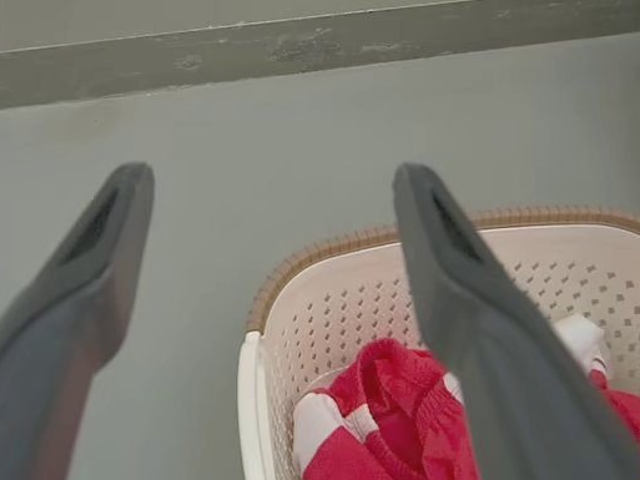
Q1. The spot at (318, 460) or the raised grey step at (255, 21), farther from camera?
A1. The farther one is the raised grey step at (255, 21).

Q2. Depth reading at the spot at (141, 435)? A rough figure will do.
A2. The camera is 45 cm from the spot at (141, 435).

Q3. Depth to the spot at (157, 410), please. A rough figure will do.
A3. Roughly 46 cm.

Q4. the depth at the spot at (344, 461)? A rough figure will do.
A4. Approximately 40 cm.

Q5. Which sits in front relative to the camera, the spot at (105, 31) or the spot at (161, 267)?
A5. The spot at (161, 267) is closer.

